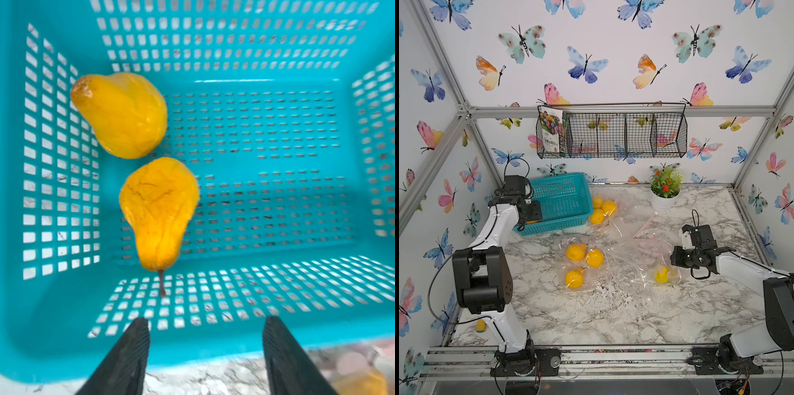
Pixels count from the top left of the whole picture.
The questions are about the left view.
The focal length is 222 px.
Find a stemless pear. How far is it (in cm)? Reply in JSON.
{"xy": [122, 117], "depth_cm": 17.7}
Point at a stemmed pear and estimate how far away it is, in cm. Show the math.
Location: (160, 205)
Opposite edges: (122, 211), (183, 233)
Size in the image = √((183 - 122)² + (233 - 211)²) = 65 px
Physical size ≈ 5.2 cm
Distance = focal length × physical size / size in the image = 222 × 5.2 / 65 = 17.8 cm
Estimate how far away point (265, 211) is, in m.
0.243
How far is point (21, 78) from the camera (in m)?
0.143
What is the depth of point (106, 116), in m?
0.171
